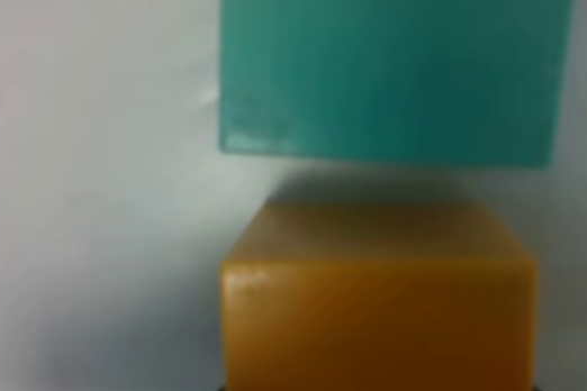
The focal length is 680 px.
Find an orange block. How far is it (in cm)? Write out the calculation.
Position in the image: (380, 320)
Edges: (226, 358), (532, 358)
Span in the image = 532 - 226 = 306 px
Actual span ≈ 4.0 cm
Depth = focal length · actual span / span in the image = 680 · 4.0 / 306 = 8.9 cm
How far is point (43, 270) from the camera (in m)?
0.123
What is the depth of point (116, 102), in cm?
11.6
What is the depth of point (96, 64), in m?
0.115
